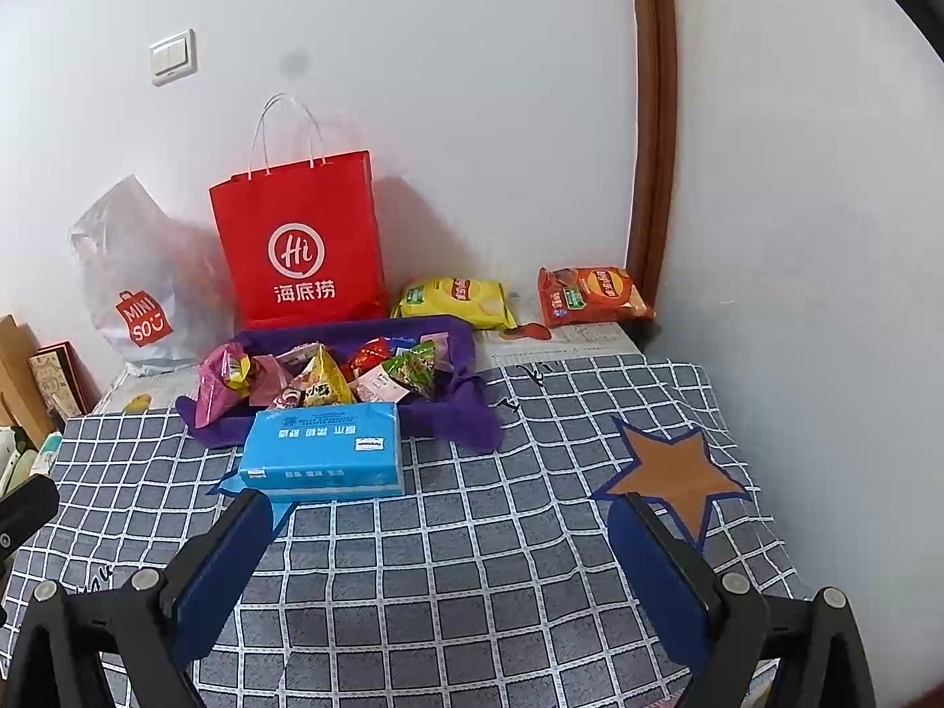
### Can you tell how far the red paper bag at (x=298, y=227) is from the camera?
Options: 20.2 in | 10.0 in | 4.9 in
20.2 in

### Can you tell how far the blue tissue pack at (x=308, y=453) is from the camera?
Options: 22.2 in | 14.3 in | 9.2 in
14.3 in

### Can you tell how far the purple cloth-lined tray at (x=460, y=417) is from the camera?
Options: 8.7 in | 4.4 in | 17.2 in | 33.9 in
17.2 in

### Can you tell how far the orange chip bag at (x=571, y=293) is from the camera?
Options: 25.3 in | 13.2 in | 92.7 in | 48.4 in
25.3 in

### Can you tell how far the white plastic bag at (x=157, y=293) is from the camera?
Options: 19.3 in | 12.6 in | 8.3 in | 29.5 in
19.3 in

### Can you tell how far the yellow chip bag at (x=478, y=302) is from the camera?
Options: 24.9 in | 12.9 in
24.9 in

